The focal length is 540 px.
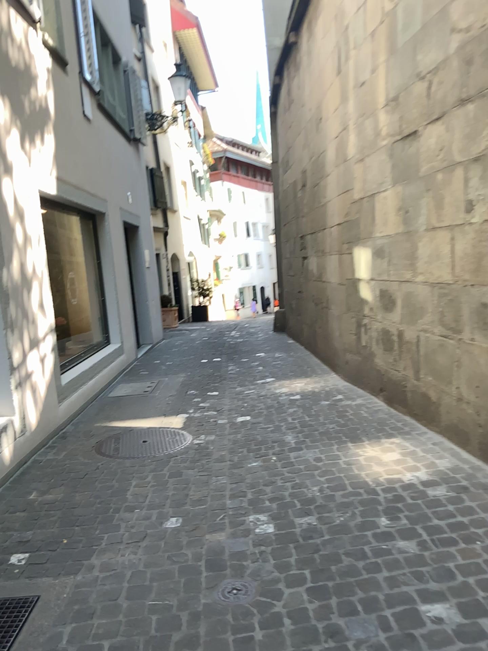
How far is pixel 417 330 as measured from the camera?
150 inches

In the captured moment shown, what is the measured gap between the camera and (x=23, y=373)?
4.00 meters

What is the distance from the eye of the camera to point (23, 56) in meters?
4.30

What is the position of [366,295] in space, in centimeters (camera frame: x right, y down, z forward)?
(107, -25, 479)

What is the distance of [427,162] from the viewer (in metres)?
3.51

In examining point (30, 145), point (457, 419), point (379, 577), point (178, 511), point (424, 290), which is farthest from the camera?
point (30, 145)

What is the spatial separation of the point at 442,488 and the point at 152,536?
4.96 feet

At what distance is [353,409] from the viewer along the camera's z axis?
4.45 metres

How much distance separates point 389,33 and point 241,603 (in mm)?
3935

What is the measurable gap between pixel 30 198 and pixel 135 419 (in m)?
2.04

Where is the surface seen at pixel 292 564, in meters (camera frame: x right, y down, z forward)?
(0.20, 1.03, 2.30)

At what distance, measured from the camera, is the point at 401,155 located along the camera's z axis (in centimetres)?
386

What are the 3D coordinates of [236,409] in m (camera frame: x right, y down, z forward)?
(-0.08, 0.77, 4.89)

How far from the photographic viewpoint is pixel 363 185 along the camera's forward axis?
4.68m

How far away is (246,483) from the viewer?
126 inches

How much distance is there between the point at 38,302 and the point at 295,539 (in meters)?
2.82

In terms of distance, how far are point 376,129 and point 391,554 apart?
128 inches

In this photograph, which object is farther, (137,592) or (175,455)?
(175,455)

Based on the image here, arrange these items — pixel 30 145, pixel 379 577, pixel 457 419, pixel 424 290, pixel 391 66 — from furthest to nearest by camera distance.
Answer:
pixel 30 145 > pixel 391 66 > pixel 424 290 > pixel 457 419 > pixel 379 577

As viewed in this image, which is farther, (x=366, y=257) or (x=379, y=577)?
(x=366, y=257)

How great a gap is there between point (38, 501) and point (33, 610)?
1086 mm

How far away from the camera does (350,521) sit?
8.52ft
